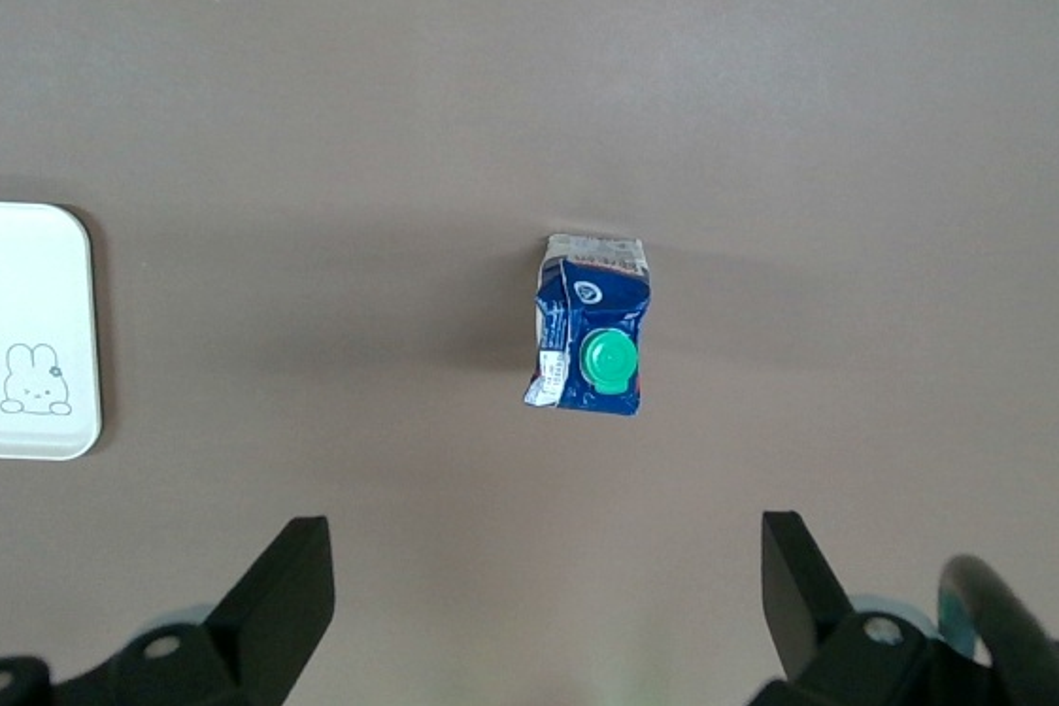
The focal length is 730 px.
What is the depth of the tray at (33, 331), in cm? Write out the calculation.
Actual span ~ 22.2 cm
Opposite edges: (44, 204), (44, 459)
Apparent span = 459 - 204 = 255 px
Distance = focal length * actual span / apparent span = 730 * 22.2 / 255 = 63.6 cm
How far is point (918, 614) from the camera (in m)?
0.65
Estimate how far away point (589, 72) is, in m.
0.58
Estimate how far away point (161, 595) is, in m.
0.66
